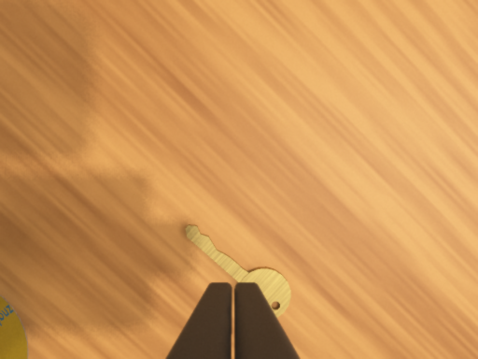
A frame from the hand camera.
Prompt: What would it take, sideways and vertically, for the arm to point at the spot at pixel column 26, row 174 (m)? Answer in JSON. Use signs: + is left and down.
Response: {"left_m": 0.090, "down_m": -0.025}

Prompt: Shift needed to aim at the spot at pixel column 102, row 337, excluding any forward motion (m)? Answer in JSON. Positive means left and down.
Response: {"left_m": 0.059, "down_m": 0.048}

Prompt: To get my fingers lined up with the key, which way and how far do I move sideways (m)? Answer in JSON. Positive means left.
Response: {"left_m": -0.012}

